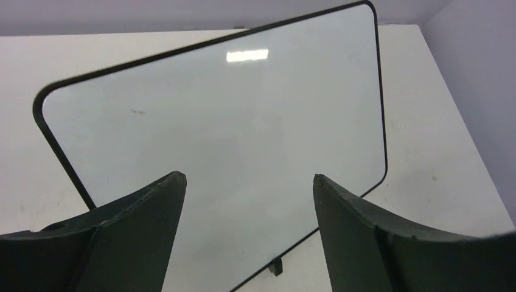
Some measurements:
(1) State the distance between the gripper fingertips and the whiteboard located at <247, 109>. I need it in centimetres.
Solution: I estimate 15.9 cm.
